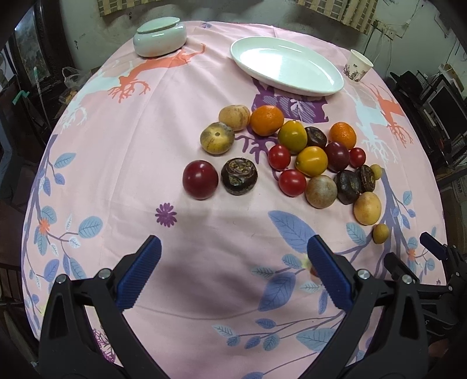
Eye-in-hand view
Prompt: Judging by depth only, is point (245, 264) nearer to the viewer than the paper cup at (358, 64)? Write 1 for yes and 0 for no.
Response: 1

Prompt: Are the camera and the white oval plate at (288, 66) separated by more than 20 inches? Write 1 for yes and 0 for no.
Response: 0

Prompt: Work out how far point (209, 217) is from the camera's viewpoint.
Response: About 7 inches.

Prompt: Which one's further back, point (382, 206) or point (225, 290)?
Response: Point (382, 206).

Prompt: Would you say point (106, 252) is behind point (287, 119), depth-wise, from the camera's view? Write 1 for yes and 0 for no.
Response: 0

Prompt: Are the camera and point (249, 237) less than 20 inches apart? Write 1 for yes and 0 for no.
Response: 1

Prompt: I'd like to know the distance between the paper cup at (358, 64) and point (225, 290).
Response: About 21 inches.

